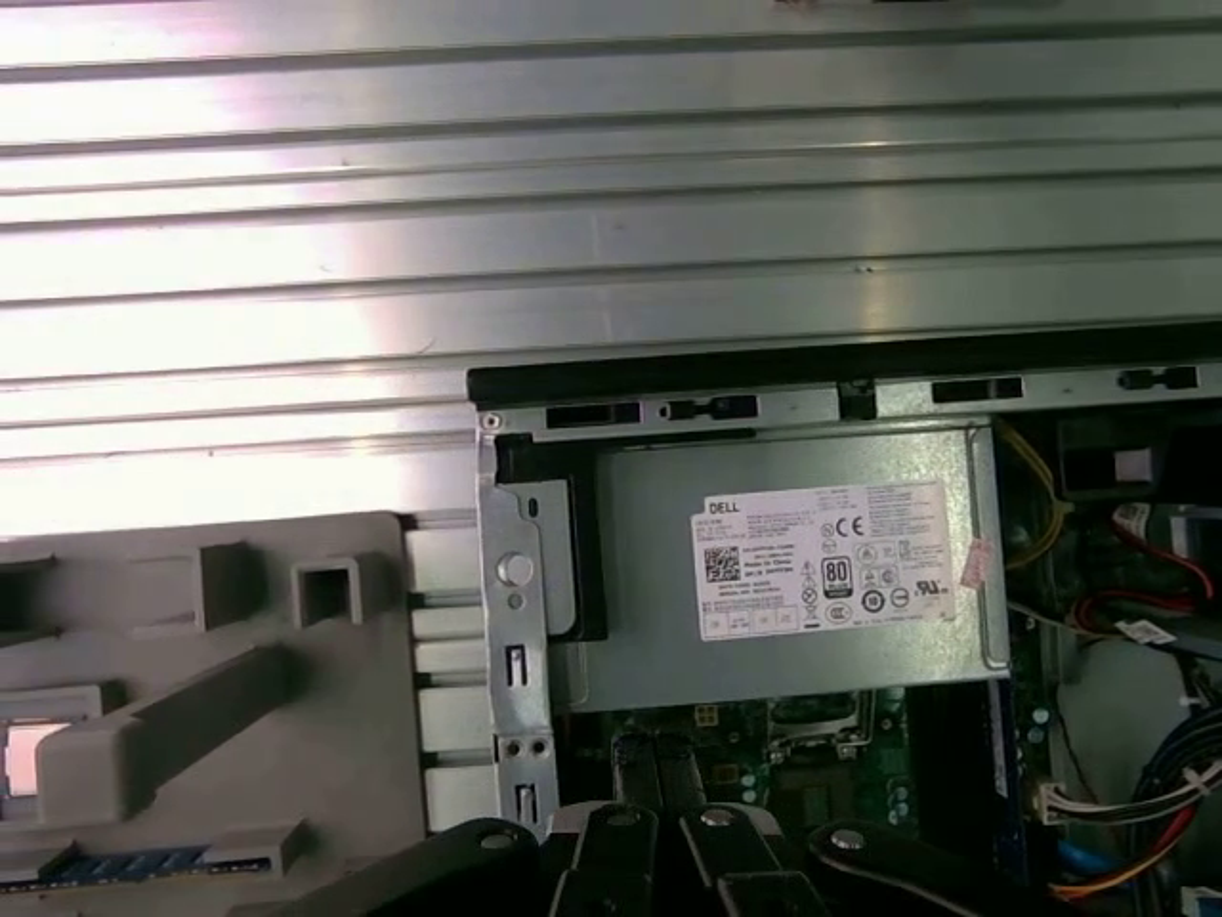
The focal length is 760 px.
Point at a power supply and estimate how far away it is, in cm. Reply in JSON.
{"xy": [802, 562], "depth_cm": 22.5}
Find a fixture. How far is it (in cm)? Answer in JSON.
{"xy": [212, 709], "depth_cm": 30.1}
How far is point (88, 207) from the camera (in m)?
0.383
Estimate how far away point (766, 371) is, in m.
0.216
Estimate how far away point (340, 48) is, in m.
0.388
